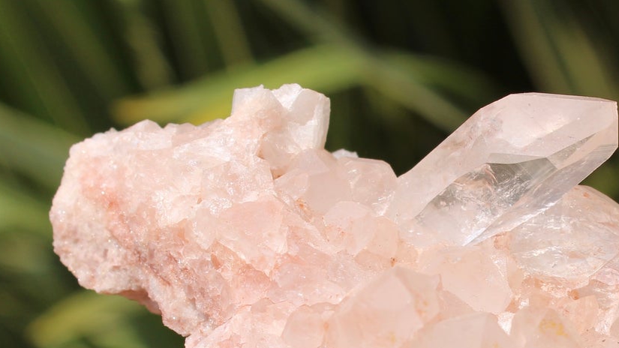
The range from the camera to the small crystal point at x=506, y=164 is 0.12 meters.
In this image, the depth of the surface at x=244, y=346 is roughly 0.11 meters.
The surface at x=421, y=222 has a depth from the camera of 0.12 meters.
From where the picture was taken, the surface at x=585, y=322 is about 0.12 meters away.
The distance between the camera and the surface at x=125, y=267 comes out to 0.13 meters.
